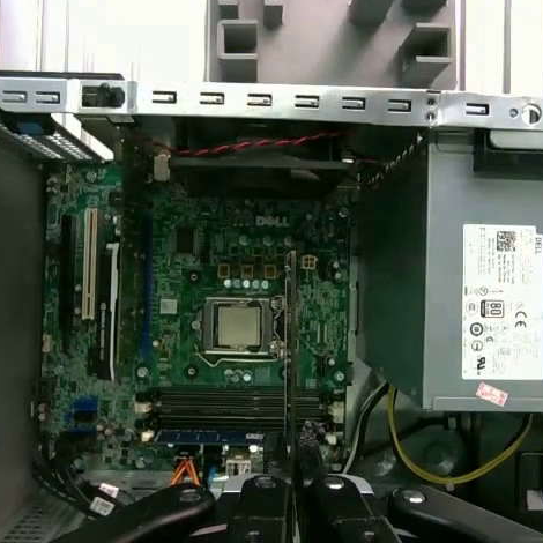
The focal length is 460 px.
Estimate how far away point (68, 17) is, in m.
0.379
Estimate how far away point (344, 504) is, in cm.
10.8
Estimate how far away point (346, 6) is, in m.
0.380
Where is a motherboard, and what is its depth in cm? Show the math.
Pixel: (169, 341)
Edges: (44, 314), (348, 325)
Size in the image = sqrt((348 - 44)**2 + (325 - 314)**2) = 304 px
True size ~ 24.3 cm
Depth = focal length * true size / size in the image = 460 * 24.3 / 304 = 36.8 cm
